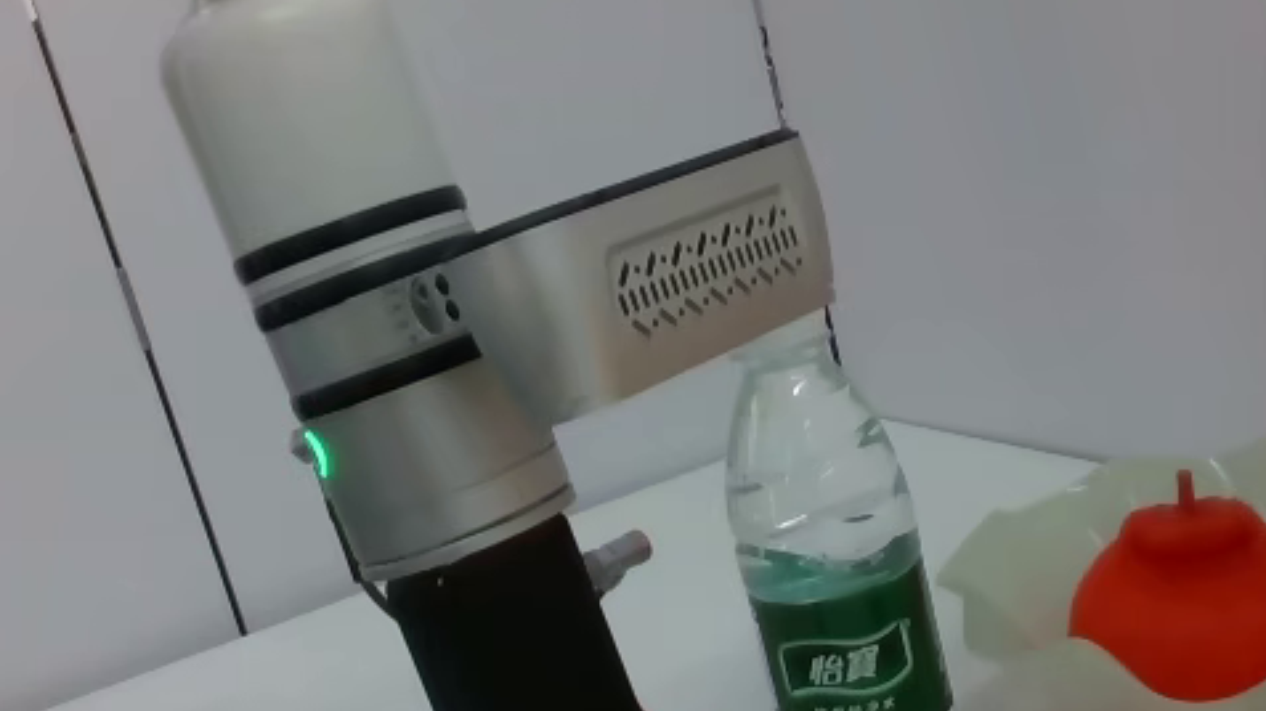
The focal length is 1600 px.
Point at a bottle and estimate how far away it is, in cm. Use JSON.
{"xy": [842, 598], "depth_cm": 49.9}
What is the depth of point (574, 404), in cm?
35.9
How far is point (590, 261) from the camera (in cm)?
35.4
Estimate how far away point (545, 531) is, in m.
0.383
